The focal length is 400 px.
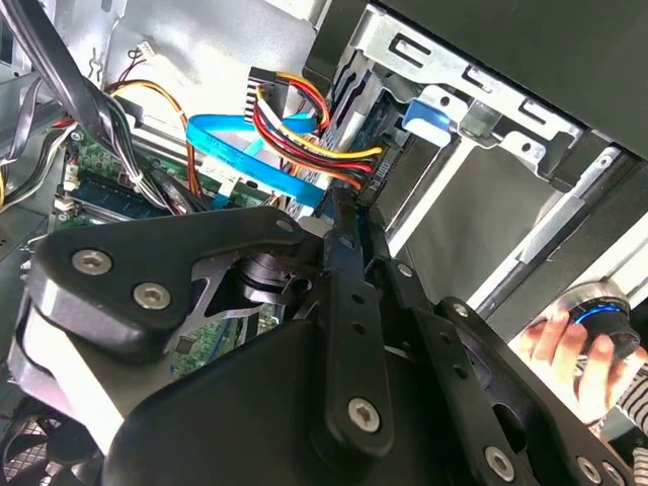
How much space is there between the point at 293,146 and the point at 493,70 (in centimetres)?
7.2

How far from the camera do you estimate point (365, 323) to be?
8.5cm

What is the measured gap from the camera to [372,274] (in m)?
0.130

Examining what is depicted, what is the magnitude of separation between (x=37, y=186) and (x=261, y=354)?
30.6cm

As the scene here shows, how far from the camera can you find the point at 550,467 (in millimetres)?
78

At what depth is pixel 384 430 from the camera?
0.063 m

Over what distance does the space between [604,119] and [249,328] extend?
269mm

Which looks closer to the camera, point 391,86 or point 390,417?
point 390,417

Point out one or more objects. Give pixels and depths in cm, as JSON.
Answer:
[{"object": "dark plug", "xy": [378, 169], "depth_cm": 14.8}]

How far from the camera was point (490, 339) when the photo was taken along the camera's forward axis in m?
0.110

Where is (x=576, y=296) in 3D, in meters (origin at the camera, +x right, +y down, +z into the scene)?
(0.248, 0.053, 0.387)

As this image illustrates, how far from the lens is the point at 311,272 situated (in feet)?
0.365

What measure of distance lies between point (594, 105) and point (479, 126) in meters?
0.036

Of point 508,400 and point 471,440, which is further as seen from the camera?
point 508,400

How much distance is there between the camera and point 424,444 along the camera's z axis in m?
0.071

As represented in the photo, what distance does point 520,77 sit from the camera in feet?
0.377

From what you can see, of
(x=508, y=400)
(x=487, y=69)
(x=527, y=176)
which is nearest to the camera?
(x=508, y=400)

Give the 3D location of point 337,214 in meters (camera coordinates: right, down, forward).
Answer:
(0.005, -0.009, 0.137)
